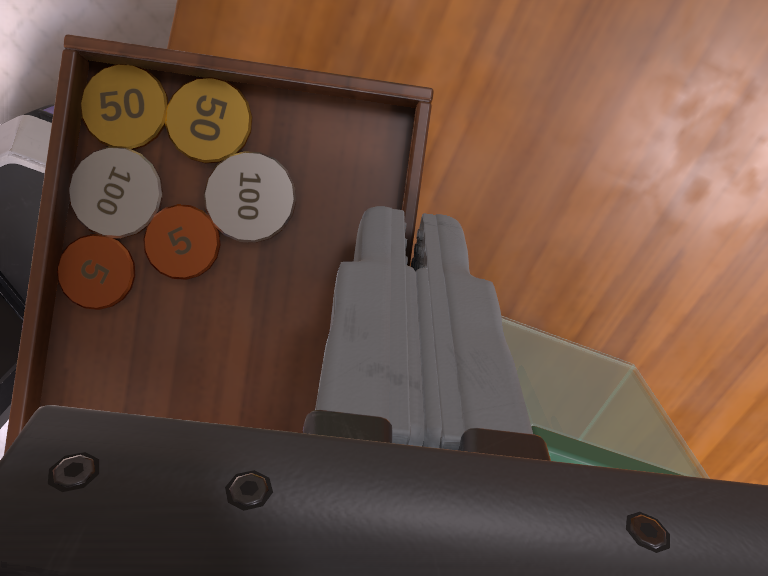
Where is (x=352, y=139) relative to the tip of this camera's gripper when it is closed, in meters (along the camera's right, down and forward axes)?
(-0.014, -0.034, 0.009)

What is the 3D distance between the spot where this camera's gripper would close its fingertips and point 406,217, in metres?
0.01

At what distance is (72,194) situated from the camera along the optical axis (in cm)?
15.8

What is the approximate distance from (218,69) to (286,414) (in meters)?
0.10

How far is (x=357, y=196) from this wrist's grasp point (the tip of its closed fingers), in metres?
0.02

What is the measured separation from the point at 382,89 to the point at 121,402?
0.11 metres

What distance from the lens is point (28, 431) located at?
62 mm

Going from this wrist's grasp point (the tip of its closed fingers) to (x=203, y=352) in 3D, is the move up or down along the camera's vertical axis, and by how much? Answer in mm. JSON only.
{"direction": "down", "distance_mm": 26}

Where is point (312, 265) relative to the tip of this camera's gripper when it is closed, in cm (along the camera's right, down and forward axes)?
(-2.6, 0.2, 0.9)

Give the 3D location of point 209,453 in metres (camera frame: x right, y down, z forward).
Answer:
(-0.019, 0.018, 0.063)

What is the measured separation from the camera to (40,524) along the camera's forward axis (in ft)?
0.17

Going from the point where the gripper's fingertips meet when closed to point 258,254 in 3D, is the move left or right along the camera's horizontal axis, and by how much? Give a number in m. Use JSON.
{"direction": "left", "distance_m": 0.041}

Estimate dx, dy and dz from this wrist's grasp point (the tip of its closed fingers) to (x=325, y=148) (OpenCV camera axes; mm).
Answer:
(-22, -31, 9)

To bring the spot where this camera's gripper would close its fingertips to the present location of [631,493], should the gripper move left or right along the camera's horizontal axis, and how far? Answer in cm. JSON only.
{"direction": "right", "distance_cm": 2.3}

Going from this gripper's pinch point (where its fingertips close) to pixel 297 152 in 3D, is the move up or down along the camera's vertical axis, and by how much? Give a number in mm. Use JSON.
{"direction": "up", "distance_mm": 30}

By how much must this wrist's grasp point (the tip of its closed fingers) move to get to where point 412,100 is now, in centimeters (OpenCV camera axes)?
(0.2, -4.3, 0.3)

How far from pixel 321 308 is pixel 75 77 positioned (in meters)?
0.09

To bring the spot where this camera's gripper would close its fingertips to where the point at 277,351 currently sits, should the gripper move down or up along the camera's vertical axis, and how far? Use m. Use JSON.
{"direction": "down", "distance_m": 0.026}

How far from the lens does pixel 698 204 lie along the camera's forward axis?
0.931 feet

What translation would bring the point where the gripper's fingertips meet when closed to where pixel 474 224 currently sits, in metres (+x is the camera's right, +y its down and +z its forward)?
(0.040, -0.024, 0.136)
